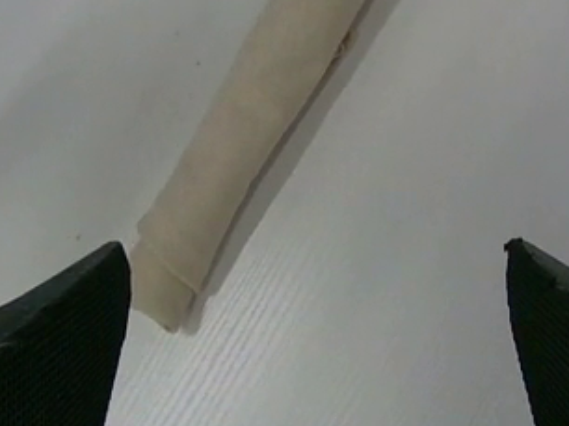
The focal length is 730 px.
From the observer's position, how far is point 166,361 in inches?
17.40

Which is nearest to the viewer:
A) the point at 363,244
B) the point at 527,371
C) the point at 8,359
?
the point at 8,359

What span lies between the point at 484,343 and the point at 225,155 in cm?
17.8

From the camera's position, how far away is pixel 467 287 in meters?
0.40

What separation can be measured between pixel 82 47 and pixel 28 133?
0.07 meters

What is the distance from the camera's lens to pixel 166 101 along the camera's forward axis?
47.7 cm

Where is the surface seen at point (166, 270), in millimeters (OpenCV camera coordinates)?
(-66, 32, 419)

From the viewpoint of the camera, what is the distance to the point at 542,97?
41.0 cm

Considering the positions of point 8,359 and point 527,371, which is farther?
point 527,371

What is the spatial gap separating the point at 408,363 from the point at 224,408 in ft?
0.35

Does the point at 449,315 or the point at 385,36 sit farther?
the point at 385,36

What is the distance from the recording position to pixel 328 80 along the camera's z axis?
0.45 metres

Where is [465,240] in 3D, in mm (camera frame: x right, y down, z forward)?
(102, 15, 407)

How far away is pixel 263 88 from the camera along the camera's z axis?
0.43m

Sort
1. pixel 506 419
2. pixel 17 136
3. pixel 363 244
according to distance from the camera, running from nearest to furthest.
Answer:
1. pixel 506 419
2. pixel 363 244
3. pixel 17 136

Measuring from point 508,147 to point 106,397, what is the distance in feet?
1.07

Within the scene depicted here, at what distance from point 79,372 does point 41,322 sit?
0.062ft

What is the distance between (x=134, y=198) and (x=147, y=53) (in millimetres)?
100

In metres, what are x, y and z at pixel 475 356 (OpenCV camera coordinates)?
(0.103, 0.077, 0.394)

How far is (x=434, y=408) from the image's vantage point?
39.4 centimetres

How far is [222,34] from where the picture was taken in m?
0.48

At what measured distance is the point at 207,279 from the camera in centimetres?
44.5

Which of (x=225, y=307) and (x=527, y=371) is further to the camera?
(x=225, y=307)
